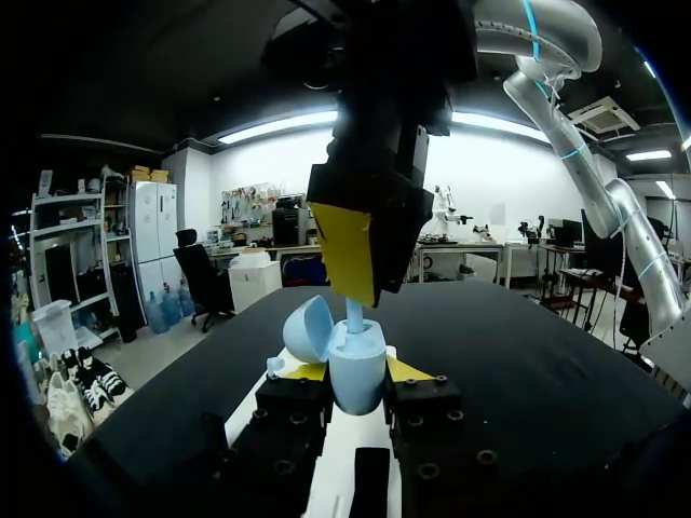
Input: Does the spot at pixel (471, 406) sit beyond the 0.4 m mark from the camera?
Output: No
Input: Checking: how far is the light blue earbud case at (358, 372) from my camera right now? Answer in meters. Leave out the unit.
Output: 0.091
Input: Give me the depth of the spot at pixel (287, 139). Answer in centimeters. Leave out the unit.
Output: 292.3
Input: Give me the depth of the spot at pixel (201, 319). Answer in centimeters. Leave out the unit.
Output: 227.1
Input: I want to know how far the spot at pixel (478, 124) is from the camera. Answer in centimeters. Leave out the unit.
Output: 246.2
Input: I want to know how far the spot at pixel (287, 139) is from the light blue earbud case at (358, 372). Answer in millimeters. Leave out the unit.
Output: 3674
